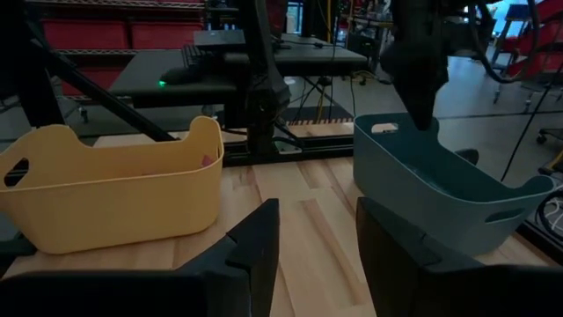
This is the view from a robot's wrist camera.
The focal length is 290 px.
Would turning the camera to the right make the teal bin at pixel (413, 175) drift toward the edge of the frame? No
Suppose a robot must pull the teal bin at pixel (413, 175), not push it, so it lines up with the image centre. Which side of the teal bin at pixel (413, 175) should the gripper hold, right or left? Left
